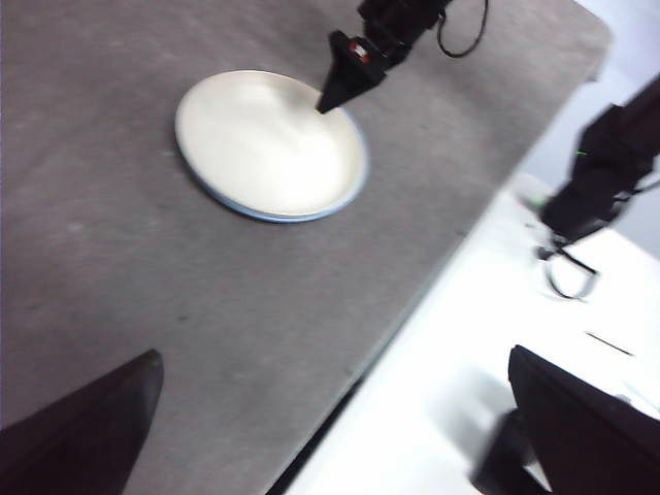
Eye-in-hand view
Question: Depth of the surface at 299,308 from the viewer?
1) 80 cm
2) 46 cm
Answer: 2)

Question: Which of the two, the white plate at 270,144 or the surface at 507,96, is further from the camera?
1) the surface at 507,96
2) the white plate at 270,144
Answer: 1)

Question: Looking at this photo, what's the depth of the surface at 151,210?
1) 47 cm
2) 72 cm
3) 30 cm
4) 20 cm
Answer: 1)

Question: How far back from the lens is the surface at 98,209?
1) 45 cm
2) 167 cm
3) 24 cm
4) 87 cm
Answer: 1)

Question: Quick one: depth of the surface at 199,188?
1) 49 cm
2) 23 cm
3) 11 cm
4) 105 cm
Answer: 1)

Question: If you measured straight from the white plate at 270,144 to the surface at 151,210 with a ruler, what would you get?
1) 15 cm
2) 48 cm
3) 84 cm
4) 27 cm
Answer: 1)

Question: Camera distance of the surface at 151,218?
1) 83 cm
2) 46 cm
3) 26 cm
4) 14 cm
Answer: 2)

